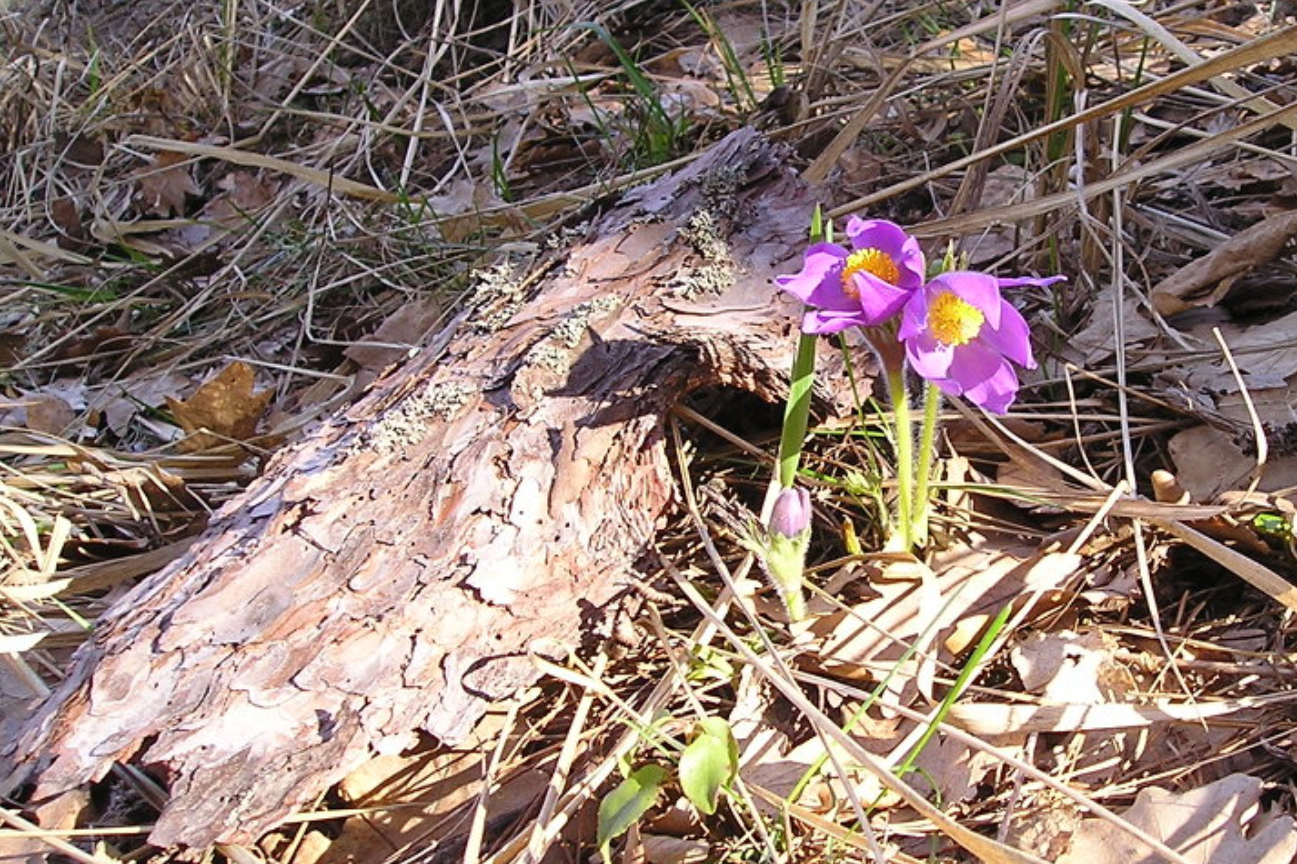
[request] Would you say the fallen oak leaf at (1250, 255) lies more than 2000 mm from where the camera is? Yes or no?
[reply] no
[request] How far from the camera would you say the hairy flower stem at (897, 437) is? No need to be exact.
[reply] 511 mm
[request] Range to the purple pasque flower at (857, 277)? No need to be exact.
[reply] 469 mm
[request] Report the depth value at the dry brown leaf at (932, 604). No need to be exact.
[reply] 526 mm
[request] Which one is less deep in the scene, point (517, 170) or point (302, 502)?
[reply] point (302, 502)
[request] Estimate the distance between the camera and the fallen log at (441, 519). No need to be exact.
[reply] 490 mm
